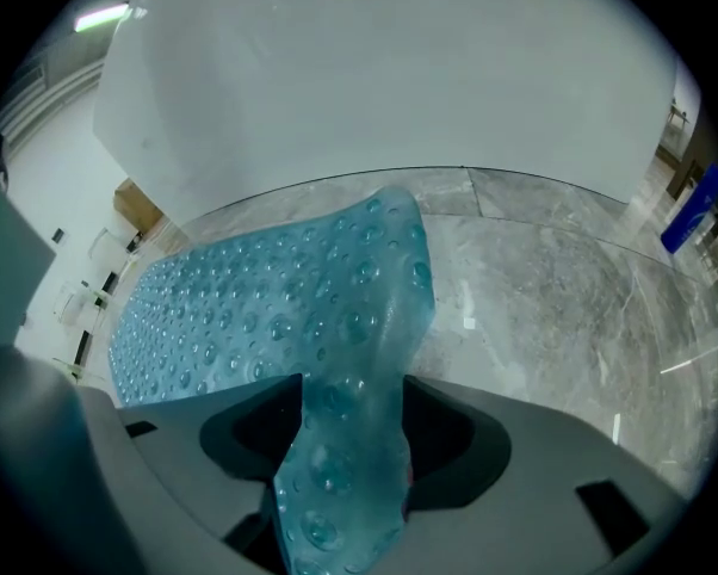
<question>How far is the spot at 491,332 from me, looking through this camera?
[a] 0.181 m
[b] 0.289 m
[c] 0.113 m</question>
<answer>[c]</answer>
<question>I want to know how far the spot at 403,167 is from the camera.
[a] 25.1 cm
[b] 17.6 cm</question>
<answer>[a]</answer>
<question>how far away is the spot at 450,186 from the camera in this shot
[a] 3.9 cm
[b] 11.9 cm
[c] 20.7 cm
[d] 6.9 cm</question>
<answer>[c]</answer>
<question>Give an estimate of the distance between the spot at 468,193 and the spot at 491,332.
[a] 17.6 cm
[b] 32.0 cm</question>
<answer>[a]</answer>
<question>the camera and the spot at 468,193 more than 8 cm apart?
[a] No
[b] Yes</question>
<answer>[b]</answer>
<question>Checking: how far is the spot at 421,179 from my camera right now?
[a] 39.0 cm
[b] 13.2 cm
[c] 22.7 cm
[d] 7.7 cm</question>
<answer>[c]</answer>
